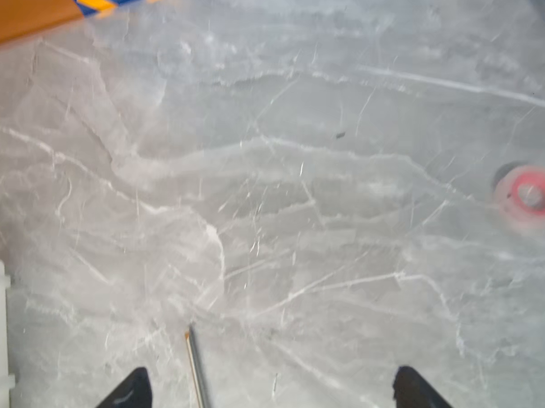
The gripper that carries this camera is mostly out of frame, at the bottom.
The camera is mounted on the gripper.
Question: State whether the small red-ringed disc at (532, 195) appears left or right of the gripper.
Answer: right

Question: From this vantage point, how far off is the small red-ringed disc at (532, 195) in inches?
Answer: approx. 10.2 inches

